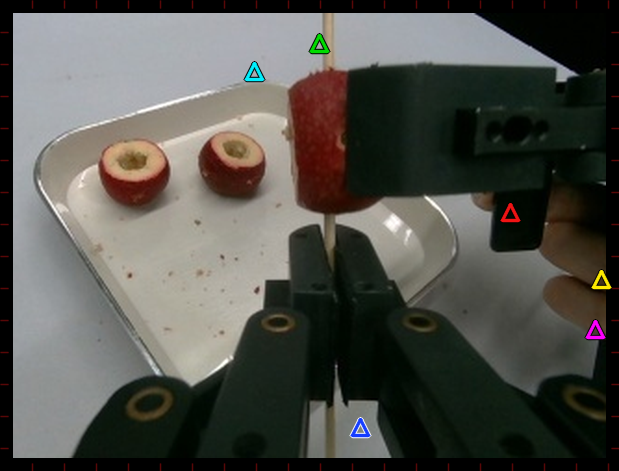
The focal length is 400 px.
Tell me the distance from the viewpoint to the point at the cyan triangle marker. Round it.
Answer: 27 cm.
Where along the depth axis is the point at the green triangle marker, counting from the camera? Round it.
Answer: 32 cm.
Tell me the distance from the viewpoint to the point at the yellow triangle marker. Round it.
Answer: 13 cm.
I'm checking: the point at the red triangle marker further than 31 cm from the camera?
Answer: No.
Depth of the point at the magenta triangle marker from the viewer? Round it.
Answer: 13 cm.
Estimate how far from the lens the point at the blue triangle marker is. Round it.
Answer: 15 cm.
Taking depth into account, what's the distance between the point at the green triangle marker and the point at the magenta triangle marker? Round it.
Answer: 28 cm.
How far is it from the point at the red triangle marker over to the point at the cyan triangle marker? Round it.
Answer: 20 cm.
